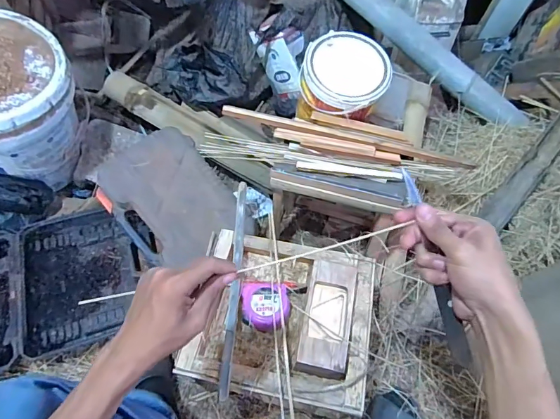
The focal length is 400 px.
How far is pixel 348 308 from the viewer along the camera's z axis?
629 millimetres

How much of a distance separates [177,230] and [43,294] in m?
0.326

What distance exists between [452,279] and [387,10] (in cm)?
95.3

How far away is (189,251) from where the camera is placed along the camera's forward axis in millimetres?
870

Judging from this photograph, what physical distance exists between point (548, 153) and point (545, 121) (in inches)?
5.14

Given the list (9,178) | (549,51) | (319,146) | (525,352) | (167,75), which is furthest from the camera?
(549,51)

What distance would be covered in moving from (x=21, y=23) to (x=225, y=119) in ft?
1.605

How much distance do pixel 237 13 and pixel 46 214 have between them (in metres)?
0.750

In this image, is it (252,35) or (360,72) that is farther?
(252,35)

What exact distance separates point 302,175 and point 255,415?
0.507 metres

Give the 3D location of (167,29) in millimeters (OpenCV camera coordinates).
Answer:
(-358, -571, 1257)

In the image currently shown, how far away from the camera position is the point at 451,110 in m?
1.124

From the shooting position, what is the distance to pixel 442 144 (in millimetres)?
1070

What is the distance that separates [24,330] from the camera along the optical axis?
823mm

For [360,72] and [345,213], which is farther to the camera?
[345,213]

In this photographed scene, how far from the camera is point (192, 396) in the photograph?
2.789ft

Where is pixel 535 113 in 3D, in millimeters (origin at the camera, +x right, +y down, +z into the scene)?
(682, -257, 1059)

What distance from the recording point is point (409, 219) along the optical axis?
15.18 inches

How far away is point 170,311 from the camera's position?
1.175 ft

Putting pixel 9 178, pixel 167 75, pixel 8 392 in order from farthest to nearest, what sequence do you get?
1. pixel 167 75
2. pixel 9 178
3. pixel 8 392

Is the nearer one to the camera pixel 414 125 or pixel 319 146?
pixel 319 146

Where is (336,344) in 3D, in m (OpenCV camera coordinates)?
(0.086, 0.204, 0.600)

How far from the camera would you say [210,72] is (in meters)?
1.055
